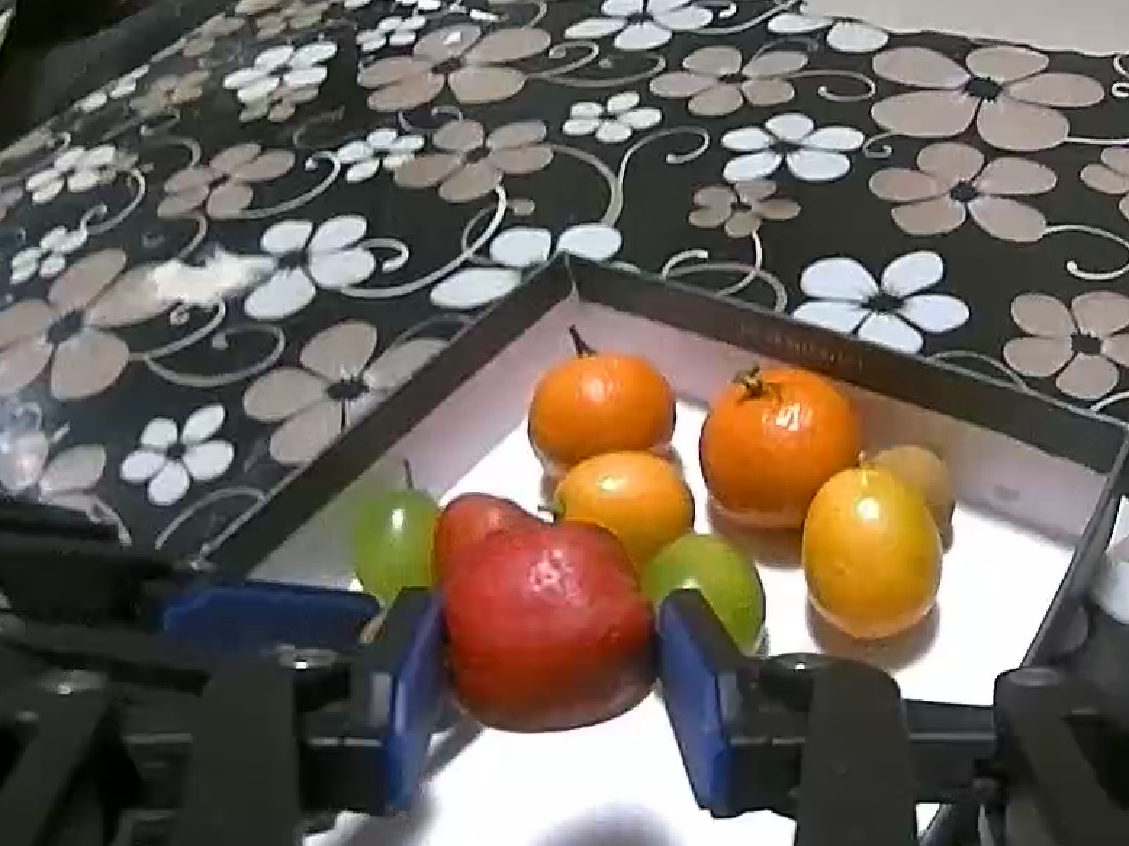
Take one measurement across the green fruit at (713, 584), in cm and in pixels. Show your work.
True size ≈ 2.8 cm
Edge pixels: (658, 554), (765, 612)
Size in pixels = sqrt((765 - 658)^2 + (612 - 554)^2) = 122 px
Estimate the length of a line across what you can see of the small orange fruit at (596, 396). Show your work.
True size ≈ 3.7 cm
Edge pixels: (528, 412), (667, 381)
Size in pixels = sqrt((667 - 528)^2 + (412 - 381)^2) = 142 px
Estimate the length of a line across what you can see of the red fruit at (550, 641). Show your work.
True size ≈ 2.8 cm
Edge pixels: (539, 522), (559, 729)
Size in pixels = sqrt((559 - 539)^2 + (729 - 522)^2) = 208 px
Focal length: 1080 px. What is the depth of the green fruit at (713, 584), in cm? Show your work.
Distance = focal length * true size / size in pixels = 1080 * 2.8 / 122 = 24.8 cm
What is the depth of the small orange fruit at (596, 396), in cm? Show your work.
Distance = focal length * true size / size in pixels = 1080 * 3.7 / 142 = 28.1 cm
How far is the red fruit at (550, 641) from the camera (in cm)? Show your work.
Distance = focal length * true size / size in pixels = 1080 * 2.8 / 208 = 14.5 cm
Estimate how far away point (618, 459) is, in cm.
26.2
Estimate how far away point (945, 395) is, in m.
0.253
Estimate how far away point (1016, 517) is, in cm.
25.5
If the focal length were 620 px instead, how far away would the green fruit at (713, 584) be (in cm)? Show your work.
Distance = focal length * true size / size in pixels = 620 * 2.8 / 122 = 14.2 cm
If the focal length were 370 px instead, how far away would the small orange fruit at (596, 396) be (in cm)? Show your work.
Distance = focal length * true size / size in pixels = 370 * 3.7 / 142 = 9.6 cm
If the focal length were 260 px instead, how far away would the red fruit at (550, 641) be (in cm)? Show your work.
Distance = focal length * true size / size in pixels = 260 * 2.8 / 208 = 3.5 cm
